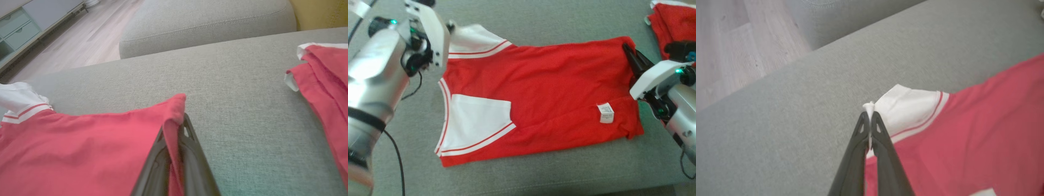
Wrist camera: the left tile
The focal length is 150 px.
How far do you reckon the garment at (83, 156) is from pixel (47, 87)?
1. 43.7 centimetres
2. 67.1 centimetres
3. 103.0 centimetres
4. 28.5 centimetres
4. 28.5 centimetres

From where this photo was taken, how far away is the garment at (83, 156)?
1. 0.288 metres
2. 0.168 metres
2. 0.168 metres

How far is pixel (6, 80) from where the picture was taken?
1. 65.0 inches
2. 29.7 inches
1. 65.0 inches

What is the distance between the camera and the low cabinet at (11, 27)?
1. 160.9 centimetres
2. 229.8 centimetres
1. 160.9 centimetres

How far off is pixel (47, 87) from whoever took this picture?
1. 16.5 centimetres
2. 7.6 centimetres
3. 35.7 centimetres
3. 35.7 centimetres

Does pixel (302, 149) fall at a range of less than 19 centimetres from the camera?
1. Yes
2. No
1. Yes

